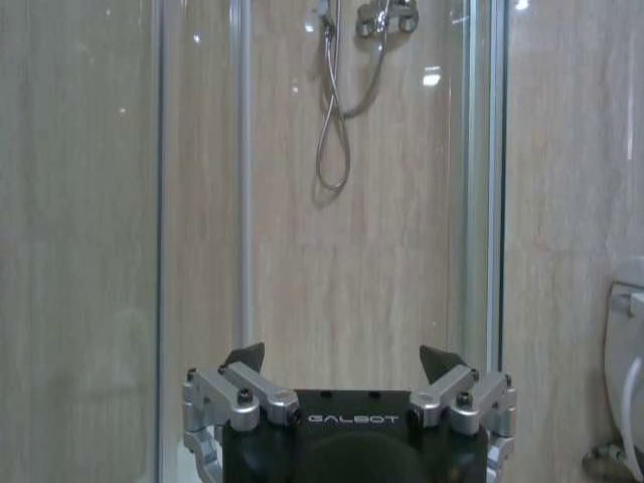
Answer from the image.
depth to the point at (407, 30) (metres): 1.084
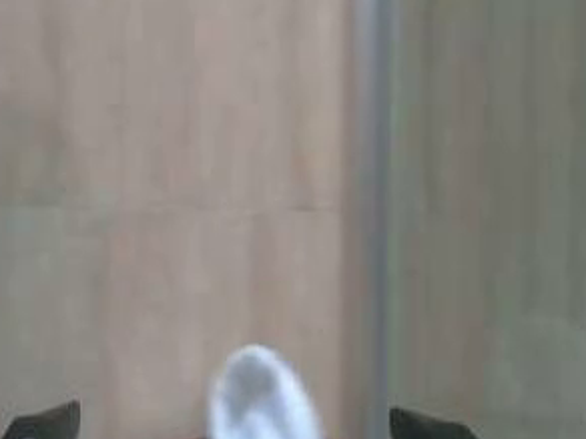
depth to the point at (378, 161) (metres): 0.893
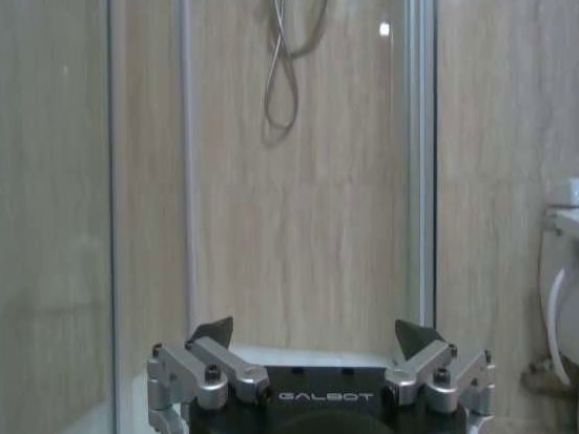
depth to the point at (142, 312) (metres): 1.021
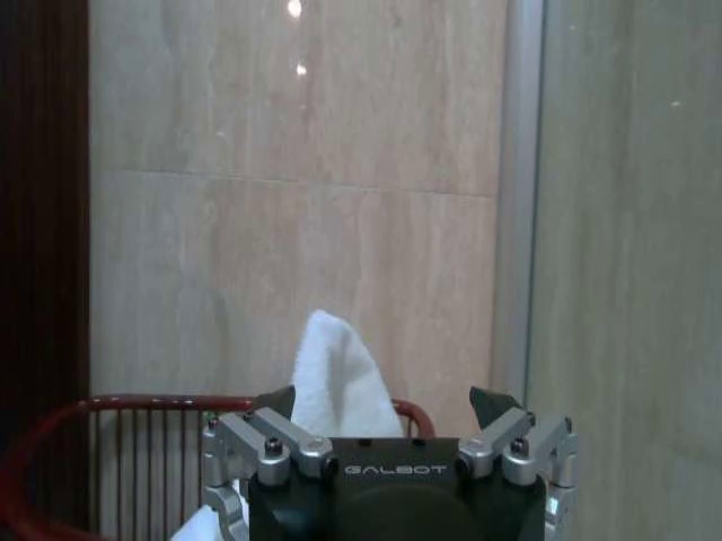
depth to the point at (457, 108) (metres): 0.483
